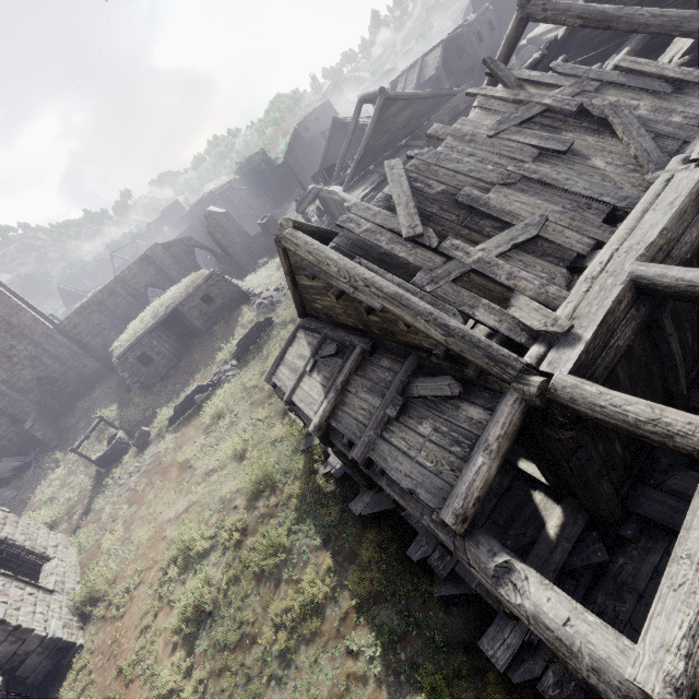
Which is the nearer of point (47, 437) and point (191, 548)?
point (191, 548)

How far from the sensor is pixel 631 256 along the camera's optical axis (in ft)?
17.4

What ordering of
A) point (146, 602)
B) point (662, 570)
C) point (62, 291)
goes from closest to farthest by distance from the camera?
point (662, 570) < point (146, 602) < point (62, 291)

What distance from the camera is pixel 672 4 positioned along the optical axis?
417 inches

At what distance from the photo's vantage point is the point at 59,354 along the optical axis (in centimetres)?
2581

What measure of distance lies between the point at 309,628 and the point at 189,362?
18.2 meters

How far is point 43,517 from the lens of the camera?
1781 cm

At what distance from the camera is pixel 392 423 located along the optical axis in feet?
21.8

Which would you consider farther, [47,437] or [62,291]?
[62,291]

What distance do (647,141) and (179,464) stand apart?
18619 mm

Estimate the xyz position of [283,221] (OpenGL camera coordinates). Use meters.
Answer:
(-1.41, 2.75, -7.48)

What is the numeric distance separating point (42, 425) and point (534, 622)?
98.9 feet

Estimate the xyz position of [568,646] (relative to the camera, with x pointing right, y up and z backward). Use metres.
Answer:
(2.23, -3.02, -3.56)

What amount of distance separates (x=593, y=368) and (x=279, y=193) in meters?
83.8

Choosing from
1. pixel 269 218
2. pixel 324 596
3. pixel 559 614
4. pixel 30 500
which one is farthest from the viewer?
pixel 269 218

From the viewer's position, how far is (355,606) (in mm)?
7797

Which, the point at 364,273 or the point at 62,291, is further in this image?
the point at 62,291

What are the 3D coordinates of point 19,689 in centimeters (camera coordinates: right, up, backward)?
(-931, -959, -985)

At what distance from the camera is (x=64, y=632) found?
10758mm

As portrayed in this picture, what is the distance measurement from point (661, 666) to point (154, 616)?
12357 millimetres

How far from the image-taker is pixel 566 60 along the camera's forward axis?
26.9ft

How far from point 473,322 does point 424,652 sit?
6.28 metres

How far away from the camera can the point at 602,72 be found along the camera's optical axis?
7586 mm
